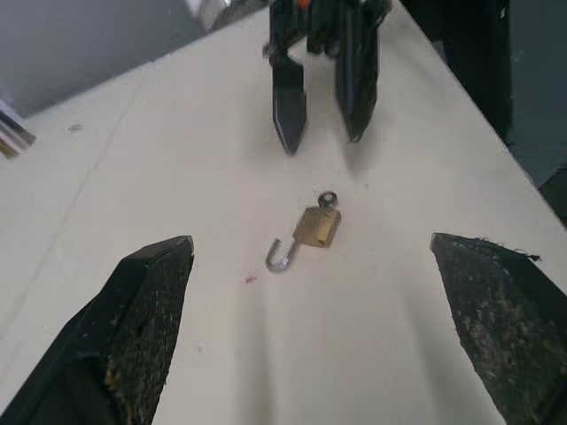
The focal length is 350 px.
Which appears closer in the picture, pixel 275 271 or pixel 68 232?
pixel 275 271

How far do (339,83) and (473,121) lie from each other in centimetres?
9.8

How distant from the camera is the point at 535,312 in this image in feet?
0.201

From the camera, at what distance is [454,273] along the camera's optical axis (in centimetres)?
8.8

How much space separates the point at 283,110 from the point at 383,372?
0.601 feet

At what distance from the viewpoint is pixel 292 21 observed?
0.208 m

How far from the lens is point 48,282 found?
1.013 feet

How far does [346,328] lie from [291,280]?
0.046m

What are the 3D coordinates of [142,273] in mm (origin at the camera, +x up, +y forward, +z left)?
(-12, 71, 29)

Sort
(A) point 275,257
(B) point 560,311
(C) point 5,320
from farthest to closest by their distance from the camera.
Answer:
1. (C) point 5,320
2. (A) point 275,257
3. (B) point 560,311

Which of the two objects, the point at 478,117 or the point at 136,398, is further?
the point at 478,117

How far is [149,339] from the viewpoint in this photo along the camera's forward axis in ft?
0.228

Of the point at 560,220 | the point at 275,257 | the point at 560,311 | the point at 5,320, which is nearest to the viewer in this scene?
the point at 560,311

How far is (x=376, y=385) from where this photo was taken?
15.0cm

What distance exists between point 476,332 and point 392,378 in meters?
0.082

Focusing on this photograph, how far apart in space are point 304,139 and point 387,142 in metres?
0.067

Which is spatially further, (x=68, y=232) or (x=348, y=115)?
(x=68, y=232)

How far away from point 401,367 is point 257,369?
0.072 meters

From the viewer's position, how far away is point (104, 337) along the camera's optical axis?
2.26 inches

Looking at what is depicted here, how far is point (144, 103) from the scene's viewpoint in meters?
0.510

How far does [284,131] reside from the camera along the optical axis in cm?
25.7

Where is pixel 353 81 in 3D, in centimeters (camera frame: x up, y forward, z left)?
(7.2, 18.9, -3.8)

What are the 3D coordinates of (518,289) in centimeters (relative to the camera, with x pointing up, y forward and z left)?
(-1.4, 6.5, -4.5)
